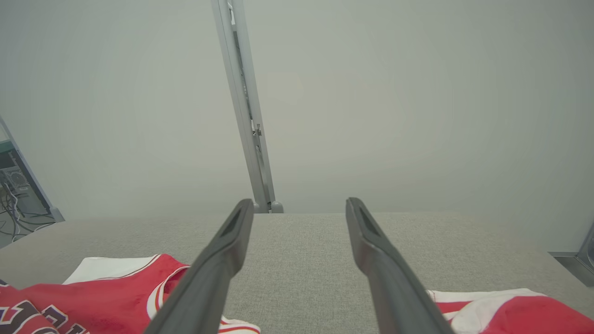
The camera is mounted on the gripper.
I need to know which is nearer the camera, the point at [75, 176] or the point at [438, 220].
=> point at [438, 220]
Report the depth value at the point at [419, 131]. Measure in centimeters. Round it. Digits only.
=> 60
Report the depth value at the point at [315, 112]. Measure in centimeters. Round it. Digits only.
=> 63
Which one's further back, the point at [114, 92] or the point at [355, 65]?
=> point at [114, 92]
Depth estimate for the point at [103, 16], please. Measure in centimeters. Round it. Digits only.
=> 60
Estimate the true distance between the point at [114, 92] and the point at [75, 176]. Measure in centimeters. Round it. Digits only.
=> 44
